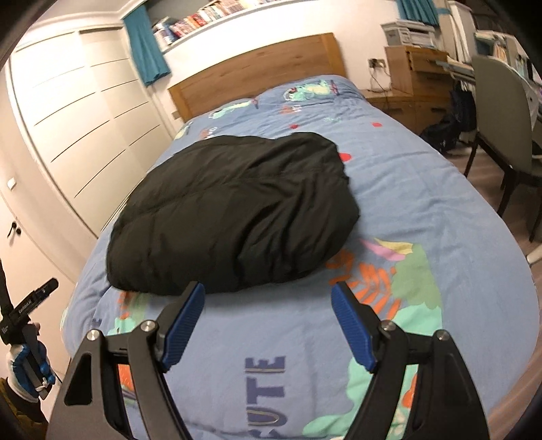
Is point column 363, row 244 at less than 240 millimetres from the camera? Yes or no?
No.

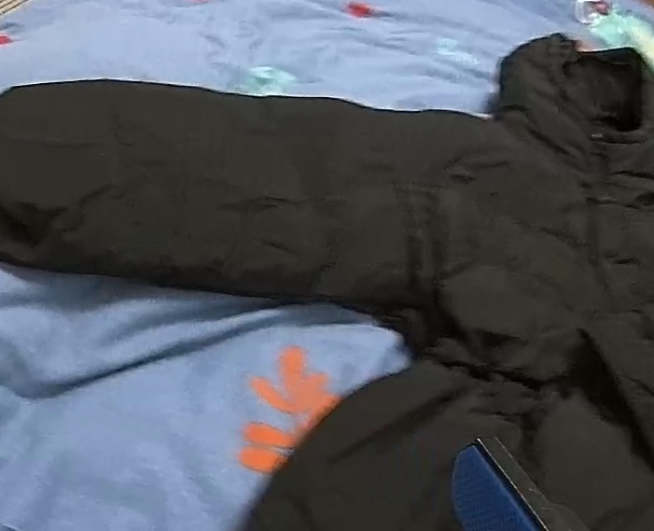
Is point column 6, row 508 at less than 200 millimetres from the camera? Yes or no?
No.

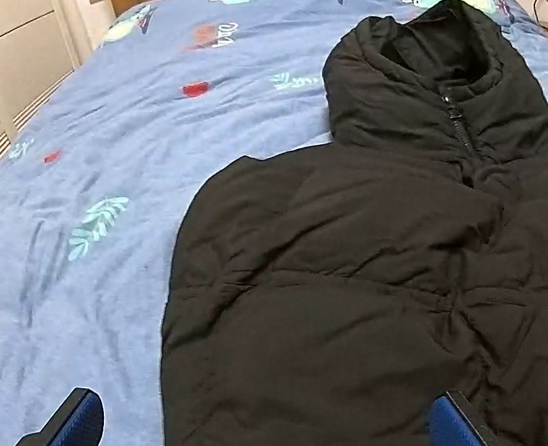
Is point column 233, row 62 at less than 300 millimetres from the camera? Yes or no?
No.

